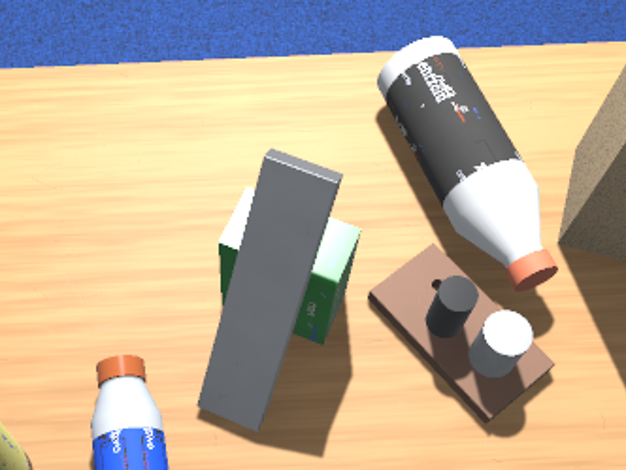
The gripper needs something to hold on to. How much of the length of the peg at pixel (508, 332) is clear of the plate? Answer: 3.9 centimetres
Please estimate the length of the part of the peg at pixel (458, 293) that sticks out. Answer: 4.3 centimetres
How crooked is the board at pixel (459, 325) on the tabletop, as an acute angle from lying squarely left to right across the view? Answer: 50°
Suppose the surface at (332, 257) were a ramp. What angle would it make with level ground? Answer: 0°
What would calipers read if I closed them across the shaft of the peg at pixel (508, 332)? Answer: 2.9 centimetres
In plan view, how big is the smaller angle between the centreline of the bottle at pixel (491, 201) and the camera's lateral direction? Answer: 67°
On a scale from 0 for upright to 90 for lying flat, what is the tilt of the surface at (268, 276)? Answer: 35°
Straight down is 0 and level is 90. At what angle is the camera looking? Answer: 29°
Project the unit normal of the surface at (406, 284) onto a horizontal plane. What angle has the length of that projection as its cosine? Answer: 90°
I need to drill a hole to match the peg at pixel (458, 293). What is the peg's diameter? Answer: 2.4 centimetres
